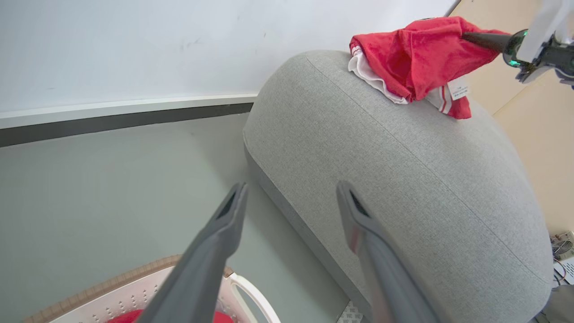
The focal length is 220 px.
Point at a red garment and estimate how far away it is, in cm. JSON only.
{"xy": [419, 56], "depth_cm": 31.3}
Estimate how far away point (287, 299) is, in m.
0.415
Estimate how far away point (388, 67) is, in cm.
33.4
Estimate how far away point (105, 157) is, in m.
0.433
